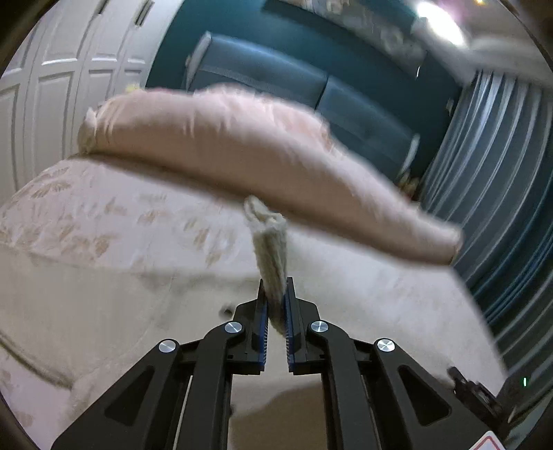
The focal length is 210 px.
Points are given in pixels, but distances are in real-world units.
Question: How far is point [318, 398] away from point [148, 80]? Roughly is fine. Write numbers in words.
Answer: one hundred ninety-one centimetres

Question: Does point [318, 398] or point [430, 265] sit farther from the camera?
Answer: point [430, 265]

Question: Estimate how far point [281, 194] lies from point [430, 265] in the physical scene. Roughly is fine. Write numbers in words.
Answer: ninety-five centimetres

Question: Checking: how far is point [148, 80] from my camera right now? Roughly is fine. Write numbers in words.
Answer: one hundred seven centimetres

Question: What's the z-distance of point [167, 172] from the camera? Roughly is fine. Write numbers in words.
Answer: fifty-one centimetres

